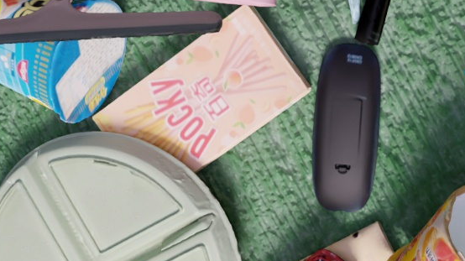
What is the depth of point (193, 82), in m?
0.601
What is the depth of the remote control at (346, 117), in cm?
60.9
